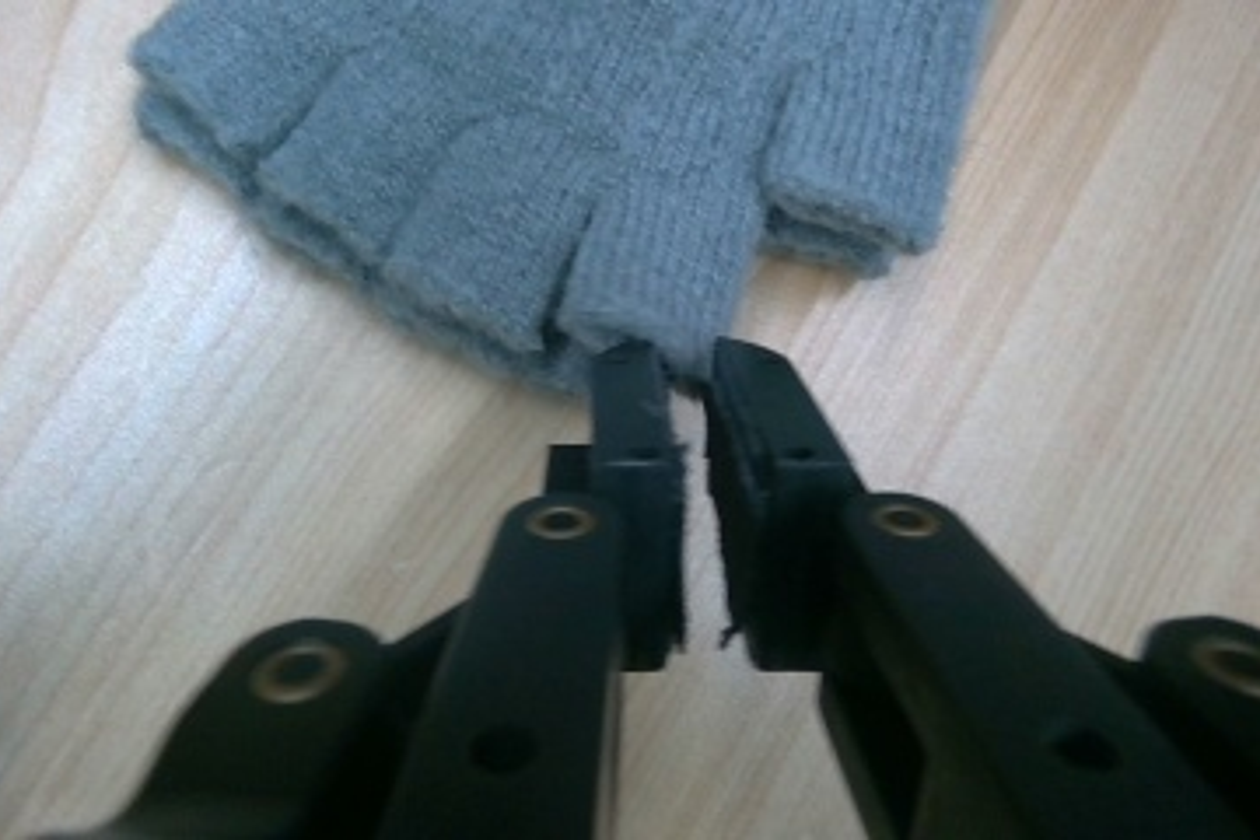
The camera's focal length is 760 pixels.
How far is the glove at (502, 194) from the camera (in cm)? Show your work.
Actual size ≈ 11.1 cm
Opposite edges: (239, 194), (943, 194)
Size in the image = 943 - 239 = 704 px
Depth = focal length · actual size / size in the image = 760 · 11.1 / 704 = 12.0 cm
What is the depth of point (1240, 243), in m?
0.150
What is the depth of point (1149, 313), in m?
0.145
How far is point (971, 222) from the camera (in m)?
0.141
